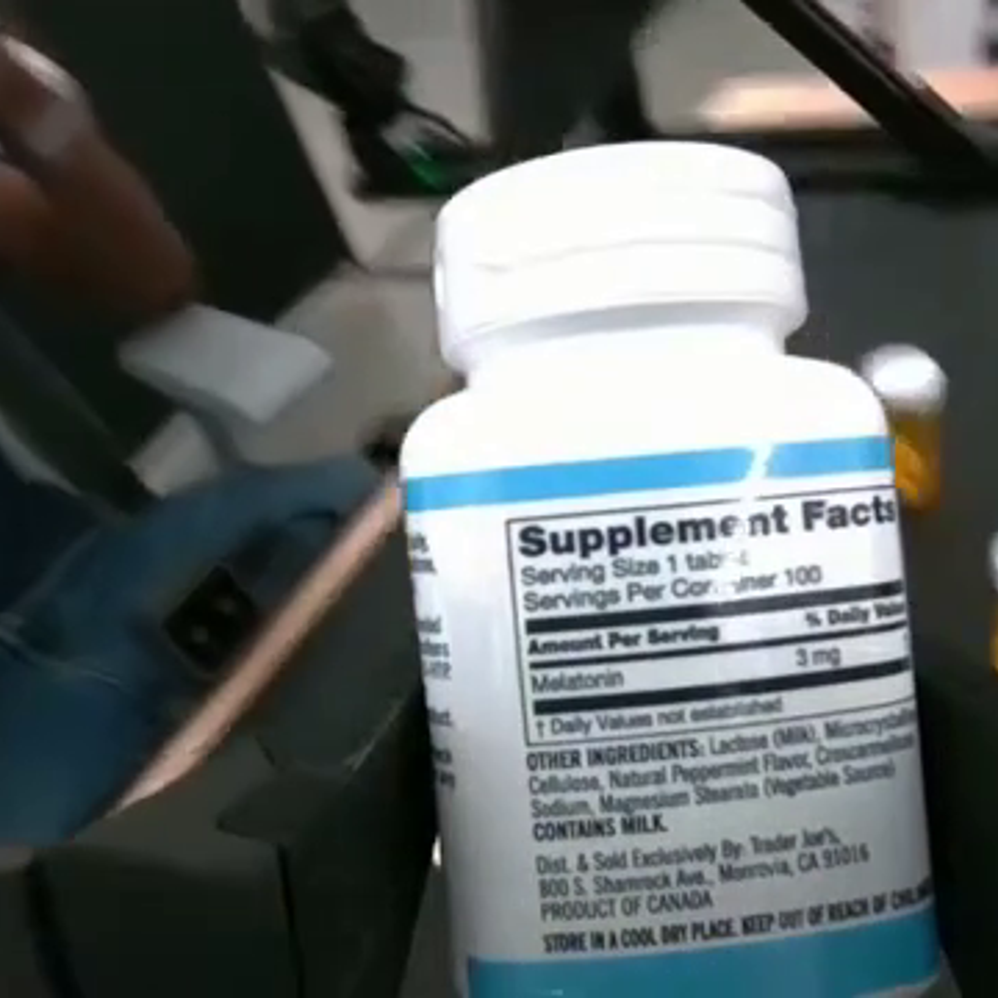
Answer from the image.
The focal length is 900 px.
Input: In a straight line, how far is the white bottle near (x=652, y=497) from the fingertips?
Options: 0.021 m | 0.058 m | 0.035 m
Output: 0.035 m
